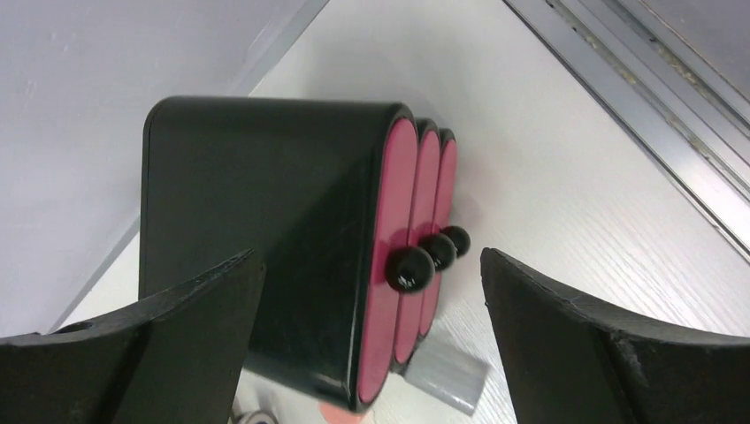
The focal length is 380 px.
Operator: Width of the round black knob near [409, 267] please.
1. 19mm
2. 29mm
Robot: 2. 29mm
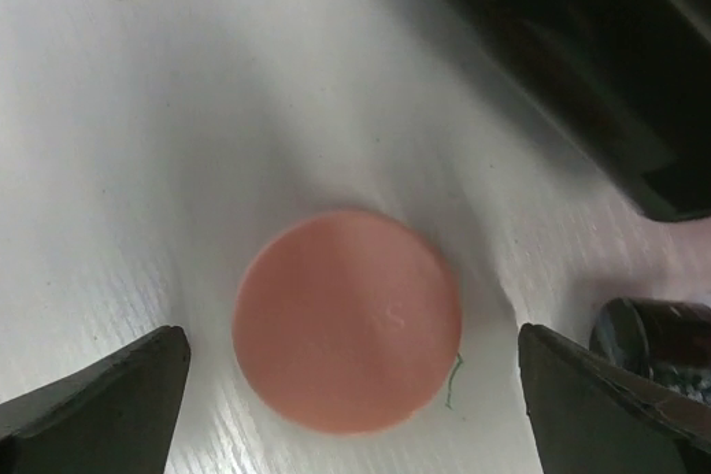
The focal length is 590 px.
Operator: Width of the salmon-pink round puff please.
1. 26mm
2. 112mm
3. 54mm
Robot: 3. 54mm
